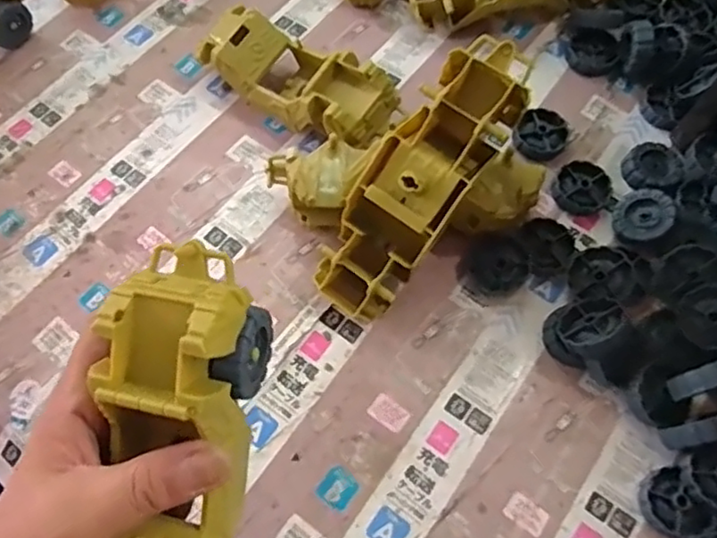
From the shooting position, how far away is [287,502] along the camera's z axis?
0.368 m

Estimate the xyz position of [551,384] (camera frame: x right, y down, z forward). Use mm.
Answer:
(119, 72, 415)

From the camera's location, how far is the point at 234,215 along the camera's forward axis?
448mm

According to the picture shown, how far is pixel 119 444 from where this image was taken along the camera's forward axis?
25.6cm

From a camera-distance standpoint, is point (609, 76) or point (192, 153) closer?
point (192, 153)

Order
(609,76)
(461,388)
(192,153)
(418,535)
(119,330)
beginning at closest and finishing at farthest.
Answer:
(119,330)
(418,535)
(461,388)
(192,153)
(609,76)

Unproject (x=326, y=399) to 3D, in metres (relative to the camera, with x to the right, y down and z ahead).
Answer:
(-0.021, 0.080, 0.396)

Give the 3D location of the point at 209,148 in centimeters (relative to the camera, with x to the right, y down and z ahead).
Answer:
(-11.3, -9.0, 47.4)

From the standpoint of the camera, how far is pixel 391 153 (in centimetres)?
38.3

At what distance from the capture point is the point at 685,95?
501 mm

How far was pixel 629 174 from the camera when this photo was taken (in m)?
0.477

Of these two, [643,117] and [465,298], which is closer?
[465,298]

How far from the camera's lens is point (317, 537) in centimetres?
36.2

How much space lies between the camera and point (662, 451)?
403 millimetres

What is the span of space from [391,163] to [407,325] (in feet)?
0.349

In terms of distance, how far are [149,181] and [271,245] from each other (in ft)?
0.350

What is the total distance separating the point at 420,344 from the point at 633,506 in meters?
0.151

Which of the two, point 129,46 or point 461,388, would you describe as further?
point 129,46

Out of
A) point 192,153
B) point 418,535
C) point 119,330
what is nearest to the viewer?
point 119,330

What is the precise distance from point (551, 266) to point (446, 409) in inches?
4.77

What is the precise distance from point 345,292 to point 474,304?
0.279 feet

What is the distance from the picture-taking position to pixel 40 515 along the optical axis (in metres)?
0.231

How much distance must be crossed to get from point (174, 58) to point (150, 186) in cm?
13.0
